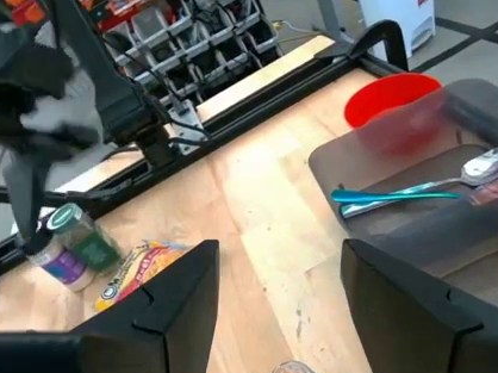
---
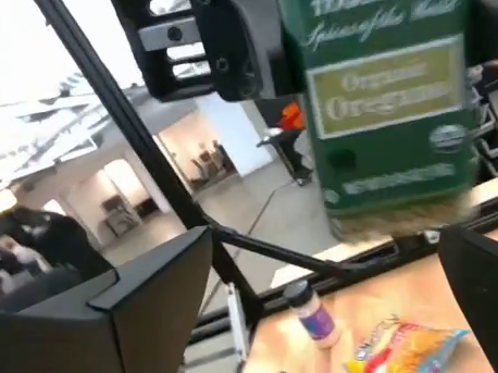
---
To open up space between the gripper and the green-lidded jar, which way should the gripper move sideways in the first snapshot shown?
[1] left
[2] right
[2] right
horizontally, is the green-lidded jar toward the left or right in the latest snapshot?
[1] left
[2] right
[2] right
